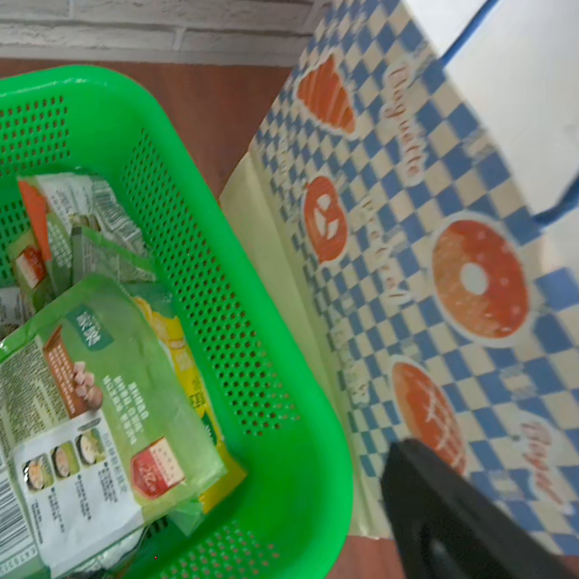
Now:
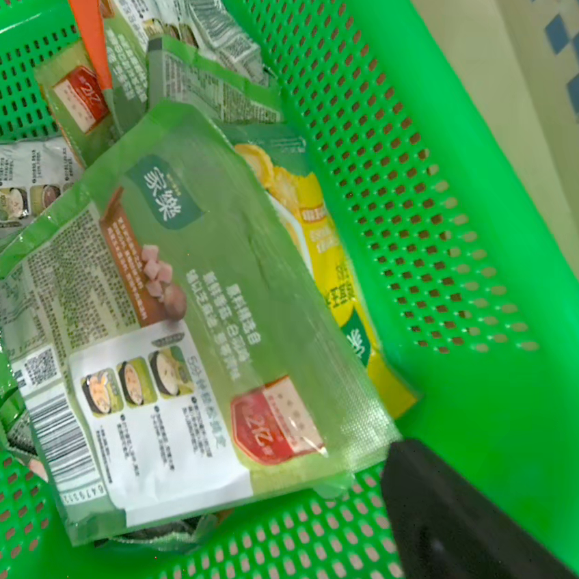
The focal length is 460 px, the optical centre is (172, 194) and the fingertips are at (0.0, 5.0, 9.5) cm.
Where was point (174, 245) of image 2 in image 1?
[95, 361]
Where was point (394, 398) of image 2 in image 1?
[232, 471]
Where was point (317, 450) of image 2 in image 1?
[181, 482]
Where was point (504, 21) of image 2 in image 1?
[277, 230]
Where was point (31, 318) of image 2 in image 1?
out of view
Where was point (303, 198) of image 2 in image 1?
[170, 333]
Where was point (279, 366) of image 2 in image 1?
[159, 431]
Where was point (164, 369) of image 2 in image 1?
[85, 446]
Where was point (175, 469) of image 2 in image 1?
[91, 518]
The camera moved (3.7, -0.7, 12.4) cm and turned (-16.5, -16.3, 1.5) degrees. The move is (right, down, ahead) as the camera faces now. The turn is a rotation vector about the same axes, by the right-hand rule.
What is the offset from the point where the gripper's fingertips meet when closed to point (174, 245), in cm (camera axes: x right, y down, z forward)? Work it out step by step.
In image 1: (95, 361)
Lens distortion: small
Without the rotation = (95, 361) rotated by (16.5, 16.3, -1.5) degrees = (231, 221)
Shift in x = 231 − 174 = 57 px
Pixels from centre = 231 − 172 = 59 px
Depth = (focal length × move right − pixels from centre × move ahead) / shift = (460 × 3.7 − 59 × 12.4) / 57 = (1702 − 731.6) / 57 = 970.4 / 57 = 17.0 cm
Right of the camera = (x − centre x) × depth / focal length = (174 − 172) × 17.0 / 460 = 0.1 cm
Down from the camera = (y − centre y) × depth / focal length = (245 − 194) × 17.0 / 460 = 1.9 cm
Offset = (right, down, depth) − fingertips = (0.1, 1.9, 17.0) − (0.0, 5.0, 9.5) = (0.1, -3.1, 7.5) cm
If I closed now, would that point be between the fingertips? no
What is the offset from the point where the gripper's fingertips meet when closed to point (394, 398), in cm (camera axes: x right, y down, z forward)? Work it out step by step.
In image 1: (232, 471)
Lens distortion: small, but non-square pixels can throw off triangulation
Estimated depth ≈ 24.1 cm
Right of the camera ≈ 11.6 cm
Down from the camera ≈ 10.0 cm
Offset = (right, down, depth) − fingertips = (11.6, 10.0, 24.1) − (0.0, 5.0, 9.5) = (11.6, 5.0, 14.6) cm
If I closed now, would that point be between the fingertips? no
